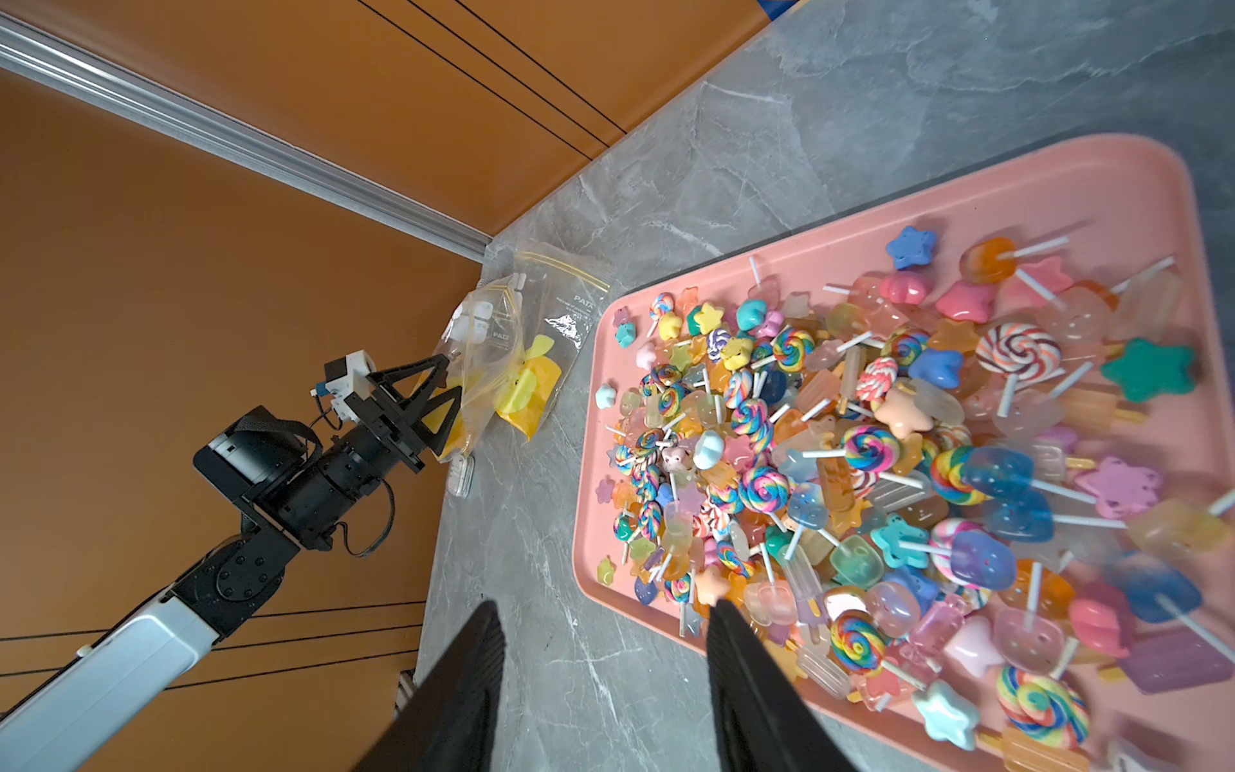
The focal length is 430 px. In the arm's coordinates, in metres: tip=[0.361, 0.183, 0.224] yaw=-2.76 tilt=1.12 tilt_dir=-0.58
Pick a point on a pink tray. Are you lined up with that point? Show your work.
Pink tray: at (1104, 188)
Spot straight below the gripper: (902, 591)
Error right in the image ≈ 0.109 m
Error up in the image ≈ 0.161 m
Image right, in the arm's axes = (cos(yaw), sin(yaw)) = (cos(-2.76), sin(-2.76)) = (-0.928, -0.372)
Image up, in the arm's axes = (-sin(yaw), cos(yaw)) = (0.372, -0.928)
Move = error right * image right + error up * image up = 0.109 * (-0.928, -0.372) + 0.161 * (0.372, -0.928) = (-0.041, -0.190) m
Target = tip + move = (0.361, 0.183) + (-0.041, -0.190) = (0.320, -0.007) m
Distance to move = sqrt((-0.041)^2 + (-0.190)^2) = 0.194 m
Lined up (within 0.02 m)? 0.194 >= 0.02, so no
